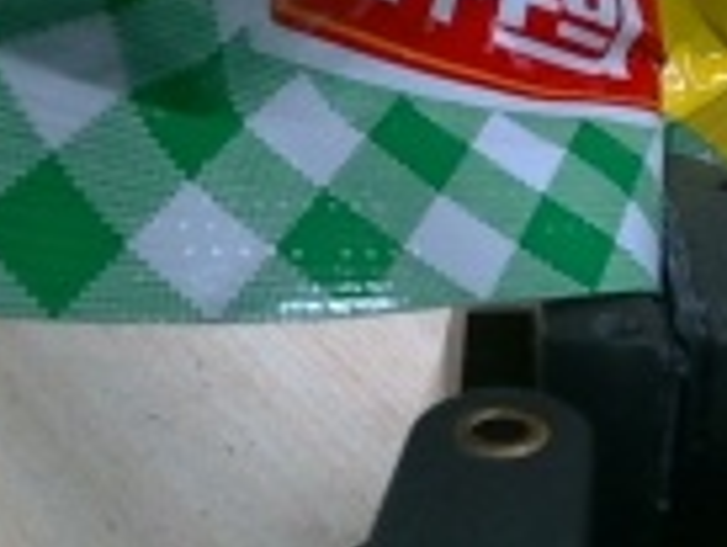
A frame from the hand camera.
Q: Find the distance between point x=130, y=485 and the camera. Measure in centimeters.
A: 21.2
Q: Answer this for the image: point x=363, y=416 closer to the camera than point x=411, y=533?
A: No.
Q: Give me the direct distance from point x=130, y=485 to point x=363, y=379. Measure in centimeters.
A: 4.8
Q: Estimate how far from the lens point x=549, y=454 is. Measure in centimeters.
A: 7.2
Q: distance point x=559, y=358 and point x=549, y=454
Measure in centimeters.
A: 1.1
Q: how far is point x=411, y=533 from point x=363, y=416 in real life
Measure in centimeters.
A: 16.2
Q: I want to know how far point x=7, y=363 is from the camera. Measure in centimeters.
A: 22.4
